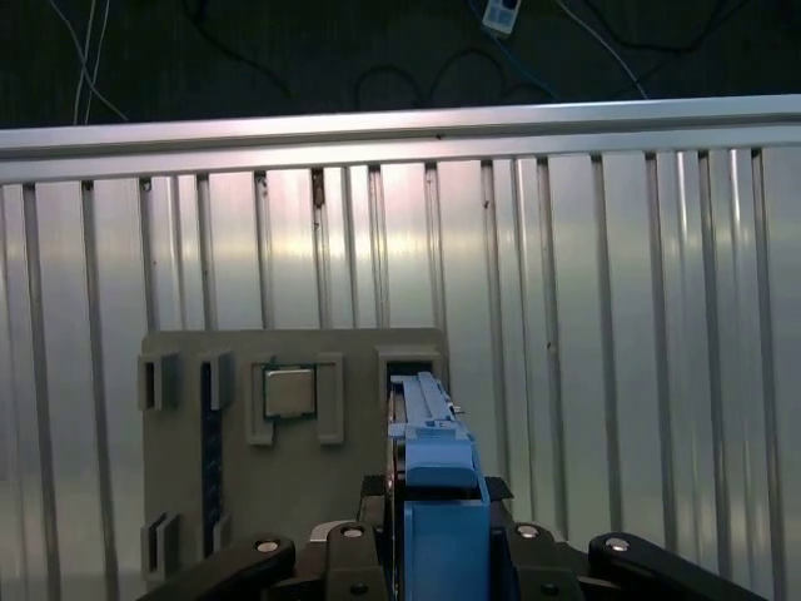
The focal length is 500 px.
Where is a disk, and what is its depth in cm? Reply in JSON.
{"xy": [432, 432], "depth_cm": 14.6}
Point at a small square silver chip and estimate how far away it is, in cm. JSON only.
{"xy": [290, 392], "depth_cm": 33.1}
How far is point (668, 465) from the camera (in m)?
0.356
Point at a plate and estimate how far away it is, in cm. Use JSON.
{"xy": [189, 352], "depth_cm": 33.6}
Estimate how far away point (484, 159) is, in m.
0.353
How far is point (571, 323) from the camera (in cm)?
35.4
